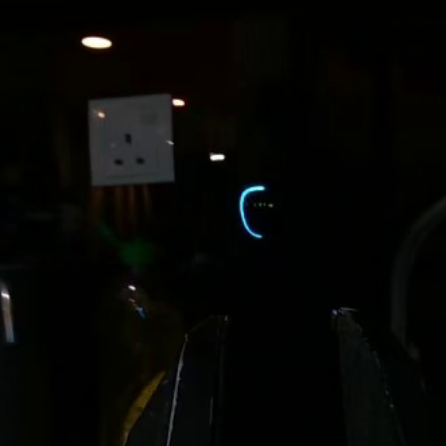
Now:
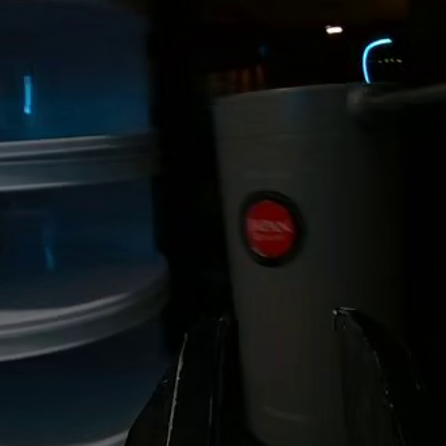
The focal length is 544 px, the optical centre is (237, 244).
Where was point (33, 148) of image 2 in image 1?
out of view
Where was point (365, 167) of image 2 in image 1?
out of view
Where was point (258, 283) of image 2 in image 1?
out of view
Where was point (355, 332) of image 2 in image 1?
on the gripper
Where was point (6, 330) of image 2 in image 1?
out of view
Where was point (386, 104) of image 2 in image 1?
out of view
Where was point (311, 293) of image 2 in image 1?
out of view
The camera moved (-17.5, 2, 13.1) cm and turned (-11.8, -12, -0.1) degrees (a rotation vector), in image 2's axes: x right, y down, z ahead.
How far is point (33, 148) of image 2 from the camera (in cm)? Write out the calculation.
In image 1: out of view, so can't triangulate
Depth by eye ≈ 31.2 cm
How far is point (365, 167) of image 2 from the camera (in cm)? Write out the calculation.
In image 1: out of view, so can't triangulate
Depth by eye ≈ 31.9 cm
